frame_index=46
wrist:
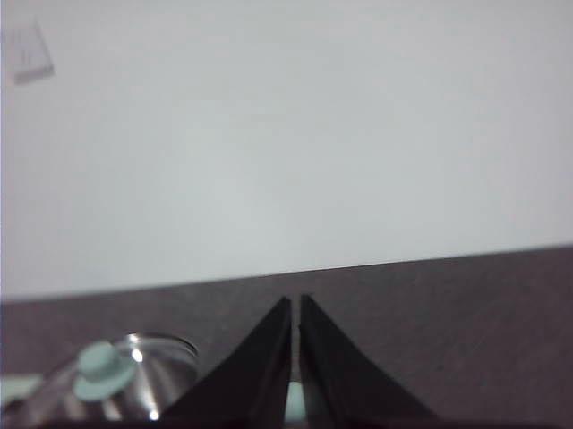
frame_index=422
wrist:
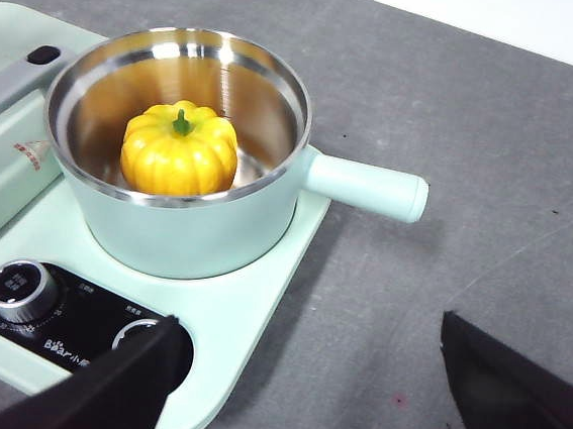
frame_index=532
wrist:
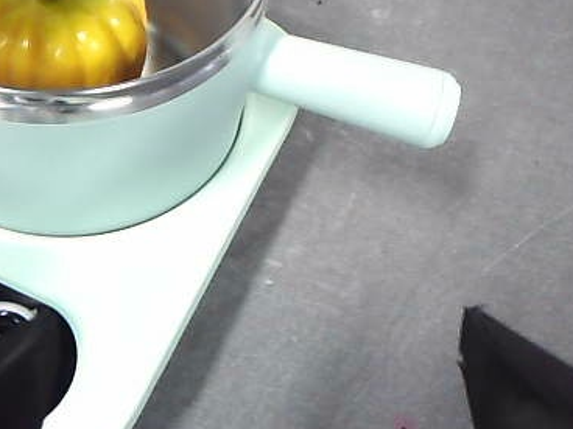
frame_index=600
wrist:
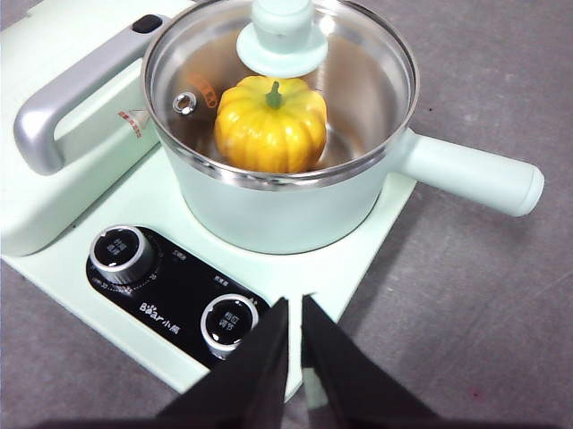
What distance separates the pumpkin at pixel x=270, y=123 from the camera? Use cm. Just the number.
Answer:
26.1
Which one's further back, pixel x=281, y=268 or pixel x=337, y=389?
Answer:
pixel x=281, y=268
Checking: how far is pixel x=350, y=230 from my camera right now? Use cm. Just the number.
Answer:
27.8
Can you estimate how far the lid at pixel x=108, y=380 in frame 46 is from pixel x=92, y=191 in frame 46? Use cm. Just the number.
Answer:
58.6
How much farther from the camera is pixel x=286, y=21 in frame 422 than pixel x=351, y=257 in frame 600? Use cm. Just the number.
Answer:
34.3
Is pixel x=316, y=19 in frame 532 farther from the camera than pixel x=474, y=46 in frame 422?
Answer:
no
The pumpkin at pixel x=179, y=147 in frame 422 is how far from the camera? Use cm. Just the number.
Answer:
30.5
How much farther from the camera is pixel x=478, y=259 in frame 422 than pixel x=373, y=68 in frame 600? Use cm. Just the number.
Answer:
14.6
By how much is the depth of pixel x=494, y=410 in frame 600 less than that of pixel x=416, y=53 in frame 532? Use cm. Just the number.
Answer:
17.5
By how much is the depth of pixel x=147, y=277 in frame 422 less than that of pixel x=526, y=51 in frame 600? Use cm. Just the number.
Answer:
17.1
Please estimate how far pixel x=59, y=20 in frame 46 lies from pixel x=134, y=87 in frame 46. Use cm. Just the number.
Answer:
17.0
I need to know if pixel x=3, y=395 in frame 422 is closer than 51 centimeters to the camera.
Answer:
yes
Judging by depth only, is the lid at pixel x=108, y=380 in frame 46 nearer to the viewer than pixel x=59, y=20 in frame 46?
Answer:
yes
